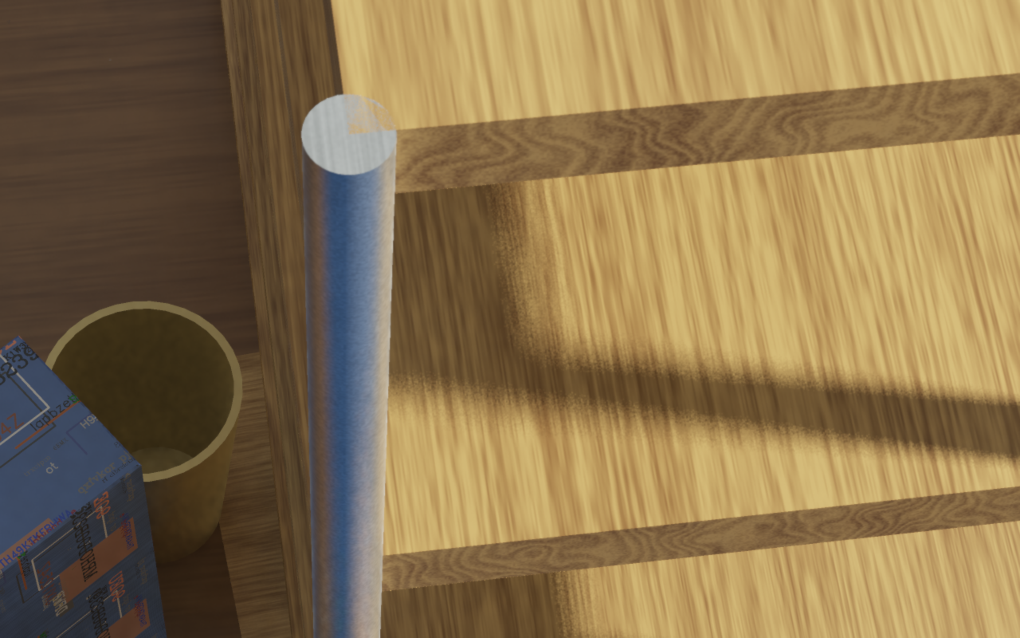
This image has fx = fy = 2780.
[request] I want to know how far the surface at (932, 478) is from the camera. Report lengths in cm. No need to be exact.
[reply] approx. 54 cm
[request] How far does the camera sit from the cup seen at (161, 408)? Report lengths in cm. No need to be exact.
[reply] approx. 103 cm
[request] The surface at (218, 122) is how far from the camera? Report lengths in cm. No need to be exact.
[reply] approx. 112 cm
